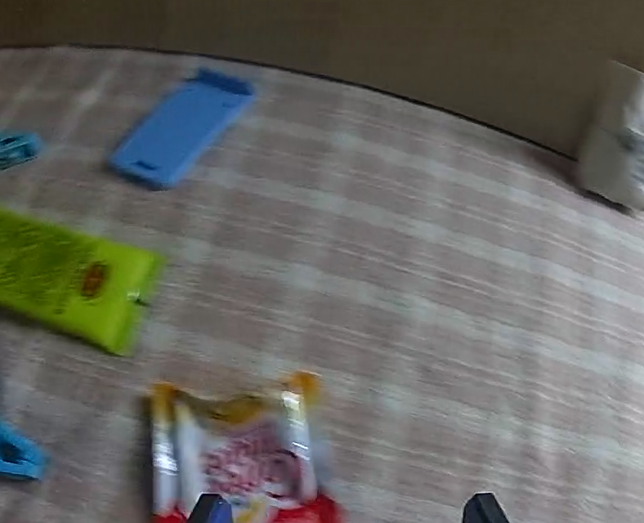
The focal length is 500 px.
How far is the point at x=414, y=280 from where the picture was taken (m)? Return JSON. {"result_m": 0.209}
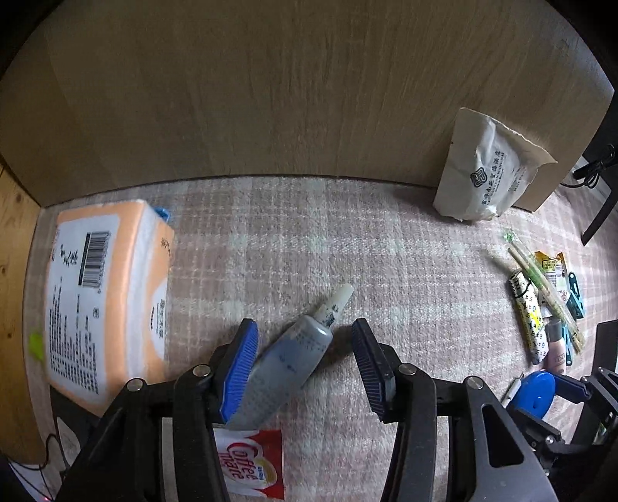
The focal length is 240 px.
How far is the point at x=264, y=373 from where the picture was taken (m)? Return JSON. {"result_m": 0.104}
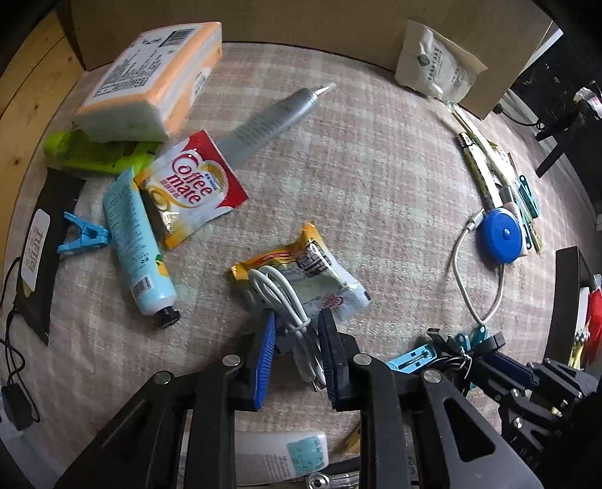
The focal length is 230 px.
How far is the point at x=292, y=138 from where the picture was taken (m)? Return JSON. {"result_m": 0.145}
